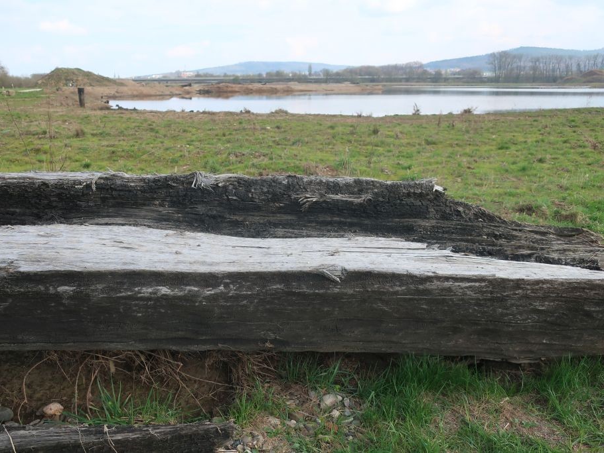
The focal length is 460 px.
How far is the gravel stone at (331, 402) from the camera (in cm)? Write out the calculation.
Edges: (320, 402), (342, 399)
Real size ≈ 11.5 cm
Apparent size = √((342 - 320)² + (402 - 399)²) = 22 px
Depth = focal length · real size / apparent size = 460 · 11.5 / 22 = 240.5 cm
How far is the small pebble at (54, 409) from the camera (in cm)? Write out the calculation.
Edges: (42, 409), (63, 409)
Real size ≈ 10.6 cm
Apparent size = 63 - 42 = 21 px
Depth = focal length · real size / apparent size = 460 · 10.6 / 21 = 232.2 cm
